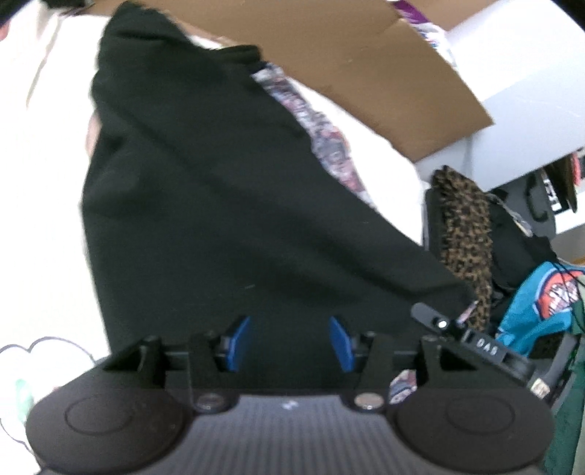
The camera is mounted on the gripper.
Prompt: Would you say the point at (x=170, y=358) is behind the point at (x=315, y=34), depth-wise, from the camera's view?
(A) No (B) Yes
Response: A

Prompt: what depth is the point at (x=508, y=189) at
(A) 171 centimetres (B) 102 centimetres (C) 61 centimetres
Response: C

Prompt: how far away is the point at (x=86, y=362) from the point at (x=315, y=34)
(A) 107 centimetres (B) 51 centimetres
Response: B

